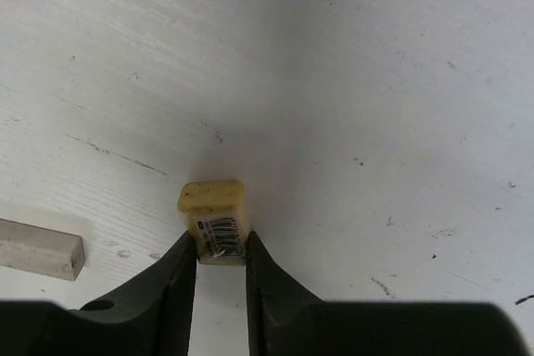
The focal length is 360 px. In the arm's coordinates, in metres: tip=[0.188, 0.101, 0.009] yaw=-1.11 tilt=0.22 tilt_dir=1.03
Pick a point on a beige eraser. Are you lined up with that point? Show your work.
Beige eraser: pixel (211, 200)
Spot straight below the gripper: (222, 238)
Error right in the picture: about -0.001 m
Error up in the picture: about 0.029 m
Picture right, in the arm's axes = (cos(yaw), sin(yaw)) = (cos(-1.11), sin(-1.11)) = (0.445, -0.896)
Picture up, in the arm's axes = (-sin(yaw), cos(yaw)) = (0.896, 0.445)
Move = error right * picture right + error up * picture up = -0.001 * (0.445, -0.896) + 0.029 * (0.896, 0.445) = (0.026, 0.014) m
Goal = tip + move = (0.188, 0.101) + (0.026, 0.014) = (0.214, 0.115) m
Distance to move = sqrt(0.026^2 + 0.014^2) = 0.030 m
Lined up (within 0.02 m)? 0.030 >= 0.02, so no
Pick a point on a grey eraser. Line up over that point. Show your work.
Grey eraser: pixel (15, 243)
Spot straight below the gripper: (222, 238)
Error right in the picture: about -0.089 m
Error up in the picture: about -0.006 m
Picture right, in the arm's axes = (cos(yaw), sin(yaw)) = (cos(-1.11), sin(-1.11)) = (0.445, -0.896)
Picture up, in the arm's axes = (-sin(yaw), cos(yaw)) = (0.896, 0.445)
Move = error right * picture right + error up * picture up = -0.089 * (0.445, -0.896) + (-0.006) * (0.896, 0.445) = (-0.045, 0.077) m
Goal = tip + move = (0.188, 0.101) + (-0.045, 0.077) = (0.143, 0.178) m
Distance to move = sqrt((-0.045)^2 + 0.077^2) = 0.089 m
Already lined up (within 0.02 m)? 0.089 >= 0.02, so no
